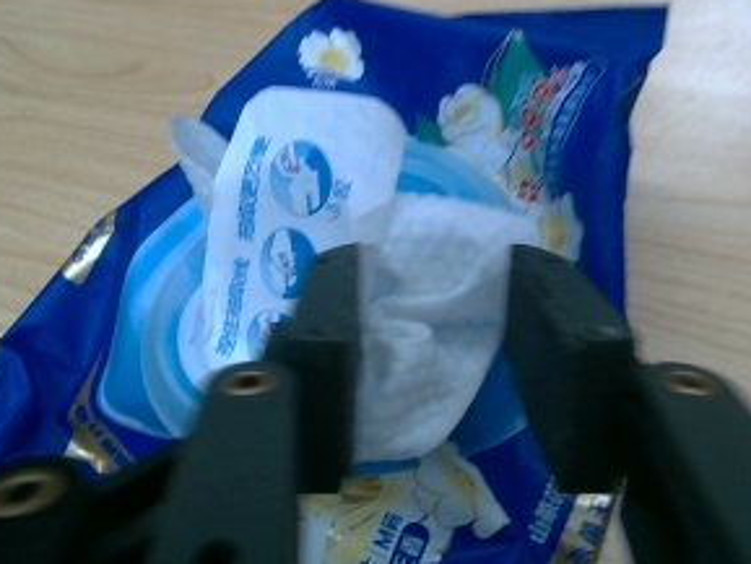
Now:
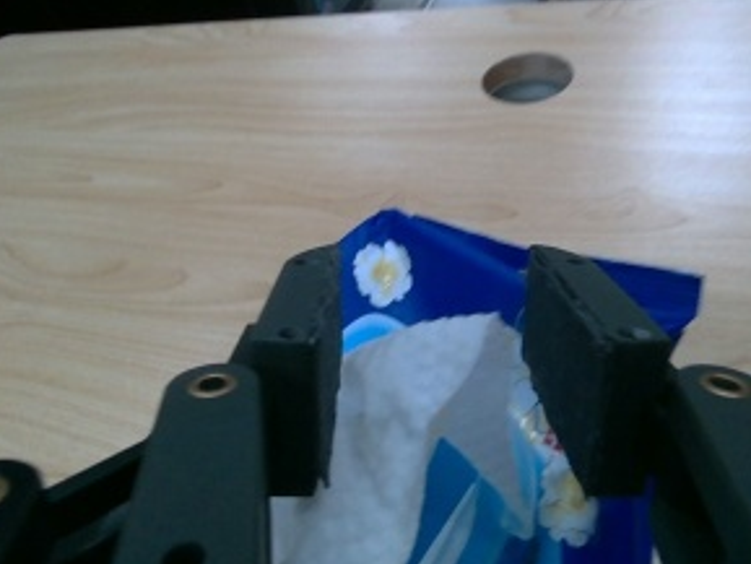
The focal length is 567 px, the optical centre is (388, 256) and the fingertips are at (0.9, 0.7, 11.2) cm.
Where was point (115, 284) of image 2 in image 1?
[132, 85]
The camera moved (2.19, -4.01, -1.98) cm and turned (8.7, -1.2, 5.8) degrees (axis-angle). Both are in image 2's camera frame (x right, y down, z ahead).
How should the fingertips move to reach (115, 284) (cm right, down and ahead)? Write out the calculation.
Match in image 1: (132, 85)
Lens distortion: small
Without the rotation = (132, 85) rotated by (-8.7, 1.2, -5.8) degrees = (142, 201)
Parallax in y = 201 - 284 = -83 px
Pixels from centre = 201 - 256 = -55 px
Depth = (focal length * move down - pixels from centre * move ahead) / parallax = (567 * (-4.01) - (-55) * (-1.98)) / (-83) = (-2273.67 - 108.9) / (-83) = -2382.57 / (-83) = 28.7 cm
Right of the camera = (x - centre x) * depth / focal length = (115 - 388) * 28.7 / 567 = -13.8 cm
Down from the camera = (y - centre y) * depth / focal length = (284 - 256) * 28.7 / 567 = 1.4 cm
Offset = (right, down, depth) - fingertips = (-13.8, 1.4, 28.7) - (0.9, 0.7, 11.2) = (-14.7, 0.7, 17.5) cm
Between the fingers? no
